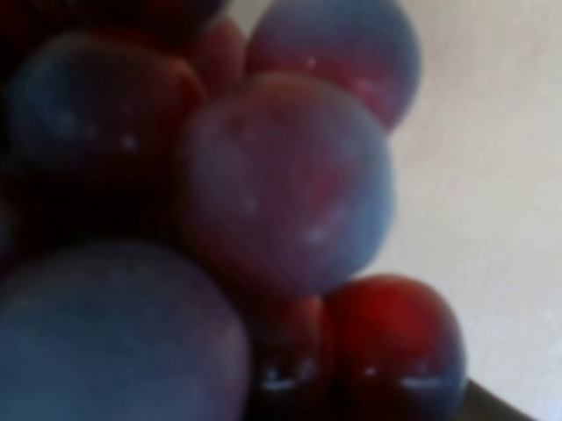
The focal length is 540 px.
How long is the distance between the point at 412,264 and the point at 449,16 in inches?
2.97

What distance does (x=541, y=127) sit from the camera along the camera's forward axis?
0.156 meters

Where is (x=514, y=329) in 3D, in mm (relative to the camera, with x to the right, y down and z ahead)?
(79, 37, 188)

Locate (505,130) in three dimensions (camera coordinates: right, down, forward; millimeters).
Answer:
(63, -26, 156)

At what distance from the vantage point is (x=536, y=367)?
0.647 feet

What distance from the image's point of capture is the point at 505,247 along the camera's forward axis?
17.3cm

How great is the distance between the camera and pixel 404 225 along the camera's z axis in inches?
6.65

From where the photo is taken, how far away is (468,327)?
188 mm

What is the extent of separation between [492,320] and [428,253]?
1.46 inches

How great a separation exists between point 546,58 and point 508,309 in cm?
8.3

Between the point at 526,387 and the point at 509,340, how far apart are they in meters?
0.025

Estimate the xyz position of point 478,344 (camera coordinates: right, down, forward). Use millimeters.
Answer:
(68, 43, 192)

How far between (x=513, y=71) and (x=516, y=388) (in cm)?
11.9

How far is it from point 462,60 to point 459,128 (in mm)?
19

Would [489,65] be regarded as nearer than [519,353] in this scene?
Yes

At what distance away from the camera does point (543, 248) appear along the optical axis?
17.4 cm

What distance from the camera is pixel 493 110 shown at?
15.3 cm

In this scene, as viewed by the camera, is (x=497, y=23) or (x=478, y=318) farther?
(x=478, y=318)

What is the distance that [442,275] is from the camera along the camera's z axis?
0.177 metres

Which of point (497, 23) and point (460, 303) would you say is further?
point (460, 303)

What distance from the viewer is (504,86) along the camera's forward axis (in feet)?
0.493
